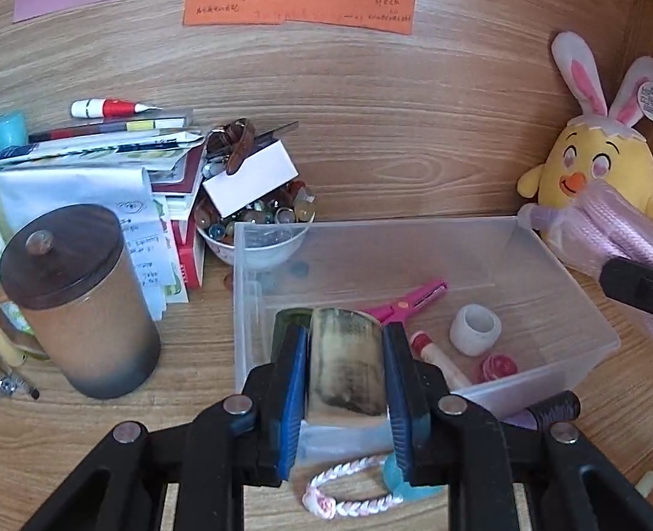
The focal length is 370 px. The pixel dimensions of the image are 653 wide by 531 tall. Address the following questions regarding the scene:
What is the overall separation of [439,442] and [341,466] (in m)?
0.163

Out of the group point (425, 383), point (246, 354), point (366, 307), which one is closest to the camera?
point (425, 383)

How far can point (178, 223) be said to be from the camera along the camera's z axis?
260 mm

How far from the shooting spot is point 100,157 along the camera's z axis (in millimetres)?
203

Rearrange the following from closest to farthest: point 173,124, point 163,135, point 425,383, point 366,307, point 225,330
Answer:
point 425,383
point 163,135
point 173,124
point 225,330
point 366,307

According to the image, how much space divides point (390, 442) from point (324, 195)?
0.873ft

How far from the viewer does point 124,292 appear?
202 mm

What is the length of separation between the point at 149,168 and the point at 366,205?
0.849ft

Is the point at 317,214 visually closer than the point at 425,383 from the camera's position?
No

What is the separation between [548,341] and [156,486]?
31.7cm

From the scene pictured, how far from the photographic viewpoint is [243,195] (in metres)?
0.291

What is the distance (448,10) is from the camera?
0.929ft

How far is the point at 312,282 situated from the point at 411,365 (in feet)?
0.771

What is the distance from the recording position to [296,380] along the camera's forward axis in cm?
9.0

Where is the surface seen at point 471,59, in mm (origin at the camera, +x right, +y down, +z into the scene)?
(150, -213, 322)

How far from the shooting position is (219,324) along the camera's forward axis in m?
0.296

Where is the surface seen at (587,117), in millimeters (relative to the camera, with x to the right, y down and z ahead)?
(301, -167, 326)

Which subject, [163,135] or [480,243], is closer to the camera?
[163,135]

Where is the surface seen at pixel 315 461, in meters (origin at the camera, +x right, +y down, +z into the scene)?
(-0.008, 0.123, 0.210)

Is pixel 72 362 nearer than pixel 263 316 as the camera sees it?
Yes

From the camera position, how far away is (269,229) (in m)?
0.277

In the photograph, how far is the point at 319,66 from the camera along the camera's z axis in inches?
12.06

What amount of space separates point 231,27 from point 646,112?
1.495ft
